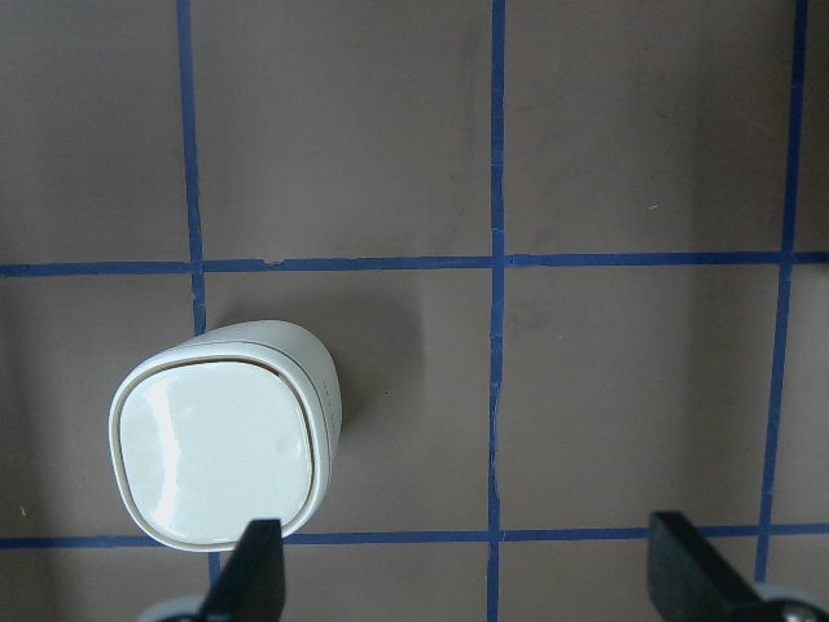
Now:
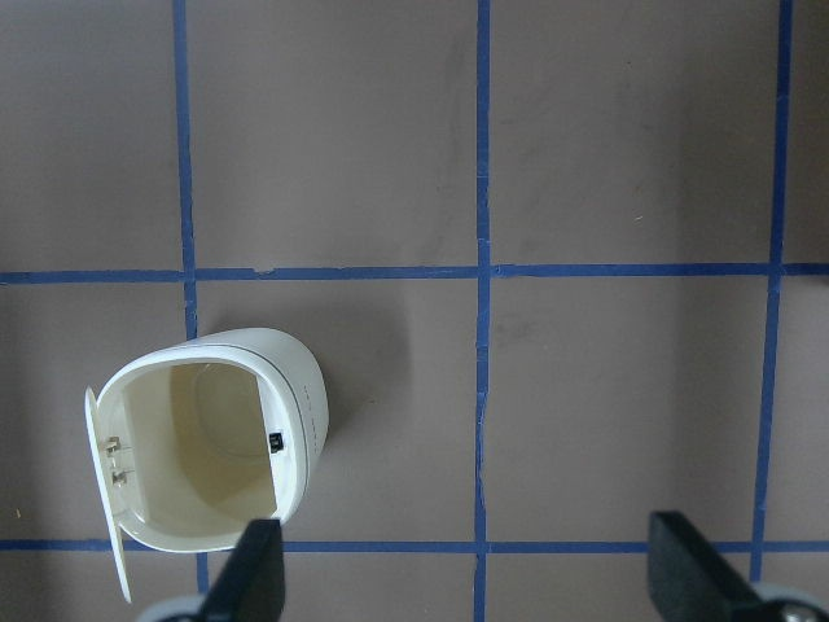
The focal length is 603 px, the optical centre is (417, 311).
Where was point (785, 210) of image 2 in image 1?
[798, 199]
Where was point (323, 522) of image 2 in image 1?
[336, 515]
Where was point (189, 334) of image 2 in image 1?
[198, 327]
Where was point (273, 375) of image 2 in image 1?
[294, 371]
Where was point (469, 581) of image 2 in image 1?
[482, 569]
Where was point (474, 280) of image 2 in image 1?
[488, 270]
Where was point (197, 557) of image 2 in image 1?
[209, 555]
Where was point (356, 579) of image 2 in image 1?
[370, 570]
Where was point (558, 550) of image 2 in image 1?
[571, 537]
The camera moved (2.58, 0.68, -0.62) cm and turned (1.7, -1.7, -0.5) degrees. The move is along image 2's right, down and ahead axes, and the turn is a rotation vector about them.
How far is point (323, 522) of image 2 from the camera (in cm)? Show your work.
In image 1: (336, 515)
Lens distortion: small
Without the rotation = (336, 515) rotated by (-1.7, 1.7, 0.5) degrees = (352, 534)
Shift in x = 352 - 323 = 29 px
Pixels from centre = 352 - 417 = -65 px
Depth = (focal length * move right - pixels from centre * move ahead) / shift = (603 * 2.58 - (-65) * (-0.62)) / 29 = (1555.74 - 40.3) / 29 = 1515.44 / 29 = 52.3 cm
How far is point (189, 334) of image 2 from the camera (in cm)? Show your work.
In image 1: (198, 327)
Lens distortion: small
Without the rotation = (198, 327) rotated by (-1.7, 1.7, 0.5) degrees = (218, 343)
Shift in x = 218 - 189 = 29 px
Pixels from centre = 218 - 417 = -199 px
Depth = (focal length * move right - pixels from centre * move ahead) / shift = (603 * 2.58 - (-199) * (-0.62)) / 29 = (1555.74 - 123.38) / 29 = 1432.36 / 29 = 49.4 cm
